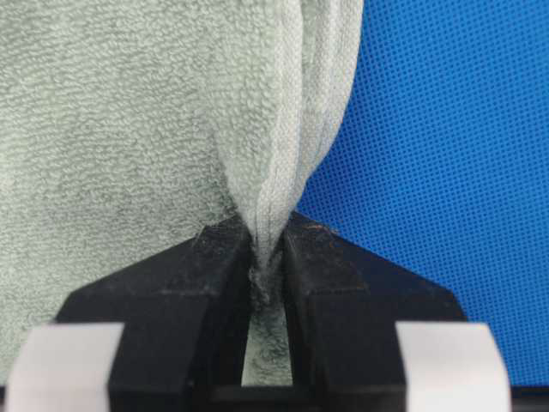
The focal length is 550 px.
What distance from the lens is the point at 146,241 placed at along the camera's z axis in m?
0.133

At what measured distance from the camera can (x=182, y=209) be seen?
12.8 cm

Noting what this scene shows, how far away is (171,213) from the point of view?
12.9 centimetres
